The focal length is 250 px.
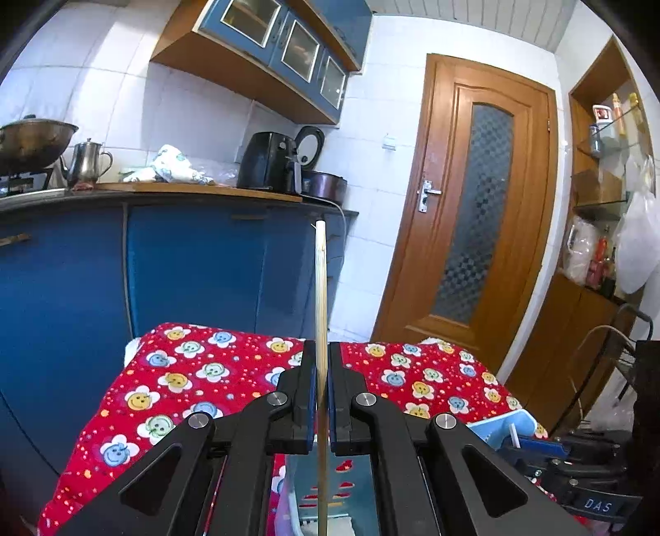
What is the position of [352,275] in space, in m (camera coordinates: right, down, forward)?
(0.171, -0.042, 1.530)

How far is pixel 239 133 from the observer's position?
107.4cm

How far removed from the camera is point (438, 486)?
0.048 metres

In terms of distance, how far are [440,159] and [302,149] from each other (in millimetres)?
765

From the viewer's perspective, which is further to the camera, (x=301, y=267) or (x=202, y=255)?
(x=301, y=267)

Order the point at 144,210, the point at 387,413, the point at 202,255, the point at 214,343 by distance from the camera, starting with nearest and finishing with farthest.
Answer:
the point at 387,413, the point at 214,343, the point at 144,210, the point at 202,255

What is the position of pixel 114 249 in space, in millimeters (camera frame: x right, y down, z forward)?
(-392, -62, 353)

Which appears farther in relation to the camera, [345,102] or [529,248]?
[345,102]

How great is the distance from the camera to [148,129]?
66.1 cm

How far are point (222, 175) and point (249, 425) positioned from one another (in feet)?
3.067

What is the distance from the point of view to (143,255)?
419 mm

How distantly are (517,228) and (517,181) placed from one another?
0.260 meters

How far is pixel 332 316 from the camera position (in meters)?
1.641

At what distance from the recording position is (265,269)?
2.767 ft

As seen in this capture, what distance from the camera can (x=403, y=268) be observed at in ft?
4.498

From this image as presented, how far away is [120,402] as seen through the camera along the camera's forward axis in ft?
0.585

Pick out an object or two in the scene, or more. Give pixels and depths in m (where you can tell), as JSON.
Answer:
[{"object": "holder", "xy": [495, 429], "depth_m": 0.143}, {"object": "bamboo chopstick", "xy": [321, 289]}]

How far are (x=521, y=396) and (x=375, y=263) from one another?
113.1 centimetres
